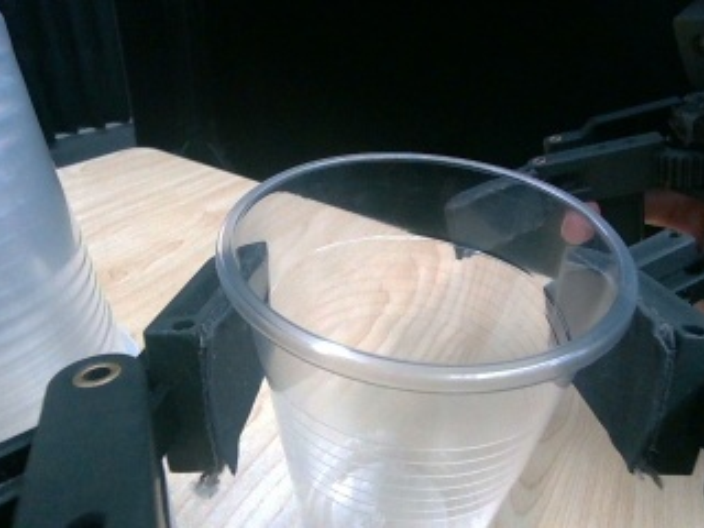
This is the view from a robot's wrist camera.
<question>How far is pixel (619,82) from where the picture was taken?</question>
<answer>From the lens, pixel (619,82) is about 31.3 in away.</answer>
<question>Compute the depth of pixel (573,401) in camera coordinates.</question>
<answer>In this image, the depth of pixel (573,401) is roughly 10.3 in.</answer>
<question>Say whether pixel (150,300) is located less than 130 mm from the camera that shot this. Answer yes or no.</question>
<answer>No.</answer>
